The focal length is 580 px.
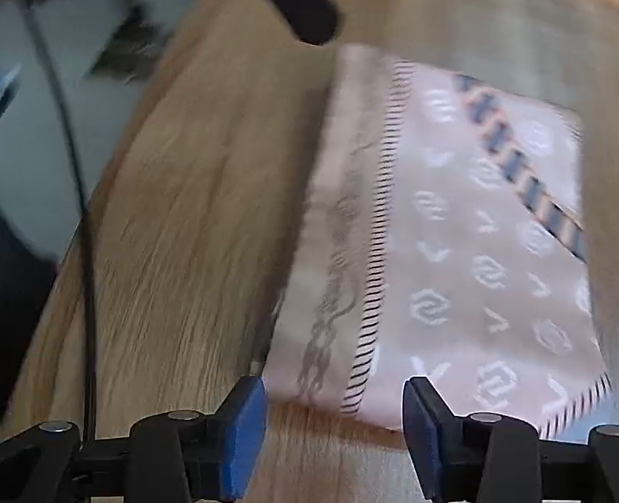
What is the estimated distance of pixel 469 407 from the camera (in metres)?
0.201

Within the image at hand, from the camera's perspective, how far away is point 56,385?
21.5 cm

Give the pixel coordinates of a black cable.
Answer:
(87, 284)

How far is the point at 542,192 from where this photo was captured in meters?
0.274

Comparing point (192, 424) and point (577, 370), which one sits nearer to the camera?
point (192, 424)

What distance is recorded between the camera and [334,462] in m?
0.211

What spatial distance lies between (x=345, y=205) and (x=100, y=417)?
0.134 meters

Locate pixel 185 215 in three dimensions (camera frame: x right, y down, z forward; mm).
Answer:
(-57, -16, 262)

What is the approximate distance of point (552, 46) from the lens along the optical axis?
0.360m

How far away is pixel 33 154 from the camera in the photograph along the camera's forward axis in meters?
1.157

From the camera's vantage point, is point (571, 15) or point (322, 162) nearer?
point (322, 162)

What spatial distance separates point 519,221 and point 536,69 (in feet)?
0.454

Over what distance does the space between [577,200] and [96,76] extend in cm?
127.6

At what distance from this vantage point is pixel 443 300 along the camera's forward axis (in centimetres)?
22.7

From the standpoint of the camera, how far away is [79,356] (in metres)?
0.223

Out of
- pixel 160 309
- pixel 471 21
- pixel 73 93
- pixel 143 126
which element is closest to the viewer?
pixel 160 309

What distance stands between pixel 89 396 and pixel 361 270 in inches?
4.66

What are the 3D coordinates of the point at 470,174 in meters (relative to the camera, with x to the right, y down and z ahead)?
(0.077, -0.037, 0.271)
